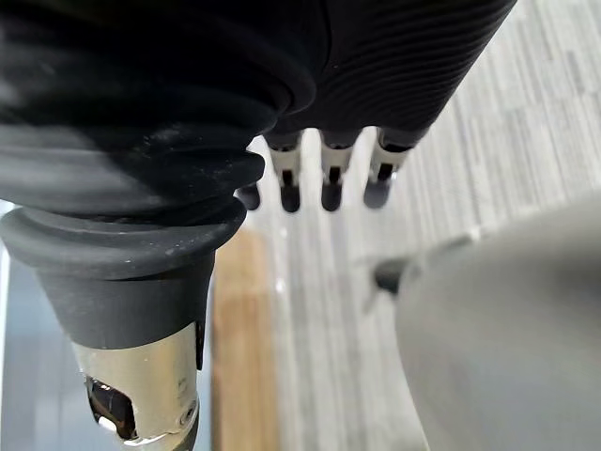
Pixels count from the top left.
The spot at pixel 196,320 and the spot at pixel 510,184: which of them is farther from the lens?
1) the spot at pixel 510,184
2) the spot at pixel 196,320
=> 1) the spot at pixel 510,184
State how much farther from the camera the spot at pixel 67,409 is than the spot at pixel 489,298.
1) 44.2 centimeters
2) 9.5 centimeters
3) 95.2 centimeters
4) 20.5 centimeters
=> 2) 9.5 centimeters
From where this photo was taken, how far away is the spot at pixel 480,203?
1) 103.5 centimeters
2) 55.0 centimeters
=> 2) 55.0 centimeters
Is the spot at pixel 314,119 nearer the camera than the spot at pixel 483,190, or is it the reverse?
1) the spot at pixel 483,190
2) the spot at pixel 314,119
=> 2) the spot at pixel 314,119
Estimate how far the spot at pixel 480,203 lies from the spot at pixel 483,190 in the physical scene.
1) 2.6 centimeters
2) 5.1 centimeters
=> 1) 2.6 centimeters
